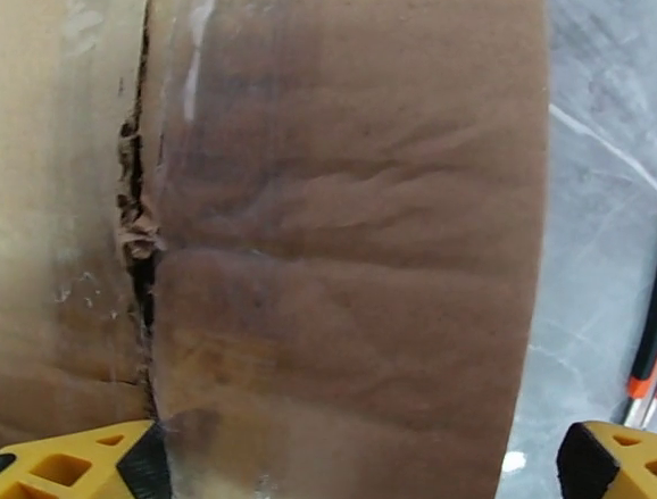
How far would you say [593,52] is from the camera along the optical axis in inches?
8.18

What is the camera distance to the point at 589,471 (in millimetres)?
77

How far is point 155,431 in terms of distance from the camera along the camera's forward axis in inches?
3.47

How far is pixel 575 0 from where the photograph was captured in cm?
20.6

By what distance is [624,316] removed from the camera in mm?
219

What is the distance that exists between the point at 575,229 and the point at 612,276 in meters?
0.035

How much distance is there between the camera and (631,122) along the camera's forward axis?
0.686 feet

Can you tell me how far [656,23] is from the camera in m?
0.200

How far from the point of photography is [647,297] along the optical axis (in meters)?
0.217

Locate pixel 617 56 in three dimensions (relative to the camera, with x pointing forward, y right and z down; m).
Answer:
(0.206, 0.155, -0.102)

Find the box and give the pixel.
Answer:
[350, 151]

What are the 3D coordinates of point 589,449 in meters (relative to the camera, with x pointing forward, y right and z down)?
(0.079, 0.051, 0.041)

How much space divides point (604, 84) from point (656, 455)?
0.207 meters

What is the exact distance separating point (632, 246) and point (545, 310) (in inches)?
2.39

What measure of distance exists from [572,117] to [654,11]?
0.311 ft
